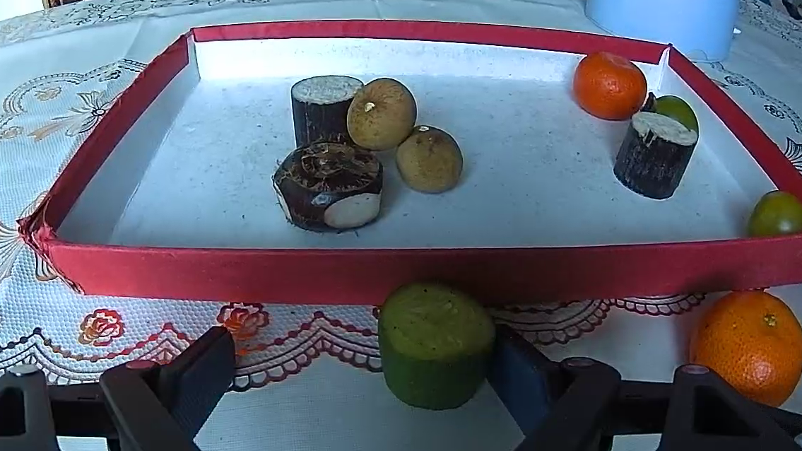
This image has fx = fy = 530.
<question>how wide would u say the brown fruit at [382, 110] is
Use mm. Don't use digits.</question>
<answer>twenty-eight millimetres</answer>
<question>Estimate the camera's range to the brown fruit at [382, 110]. Use mm. Don't use digits.</question>
<answer>two hundred eight millimetres</answer>
<question>Using depth, how far is the brown fruit at [382, 110] from the red-rimmed shallow tray at [162, 206]? Use mm. Don't use digits.</question>
<answer>one hundred four millimetres</answer>
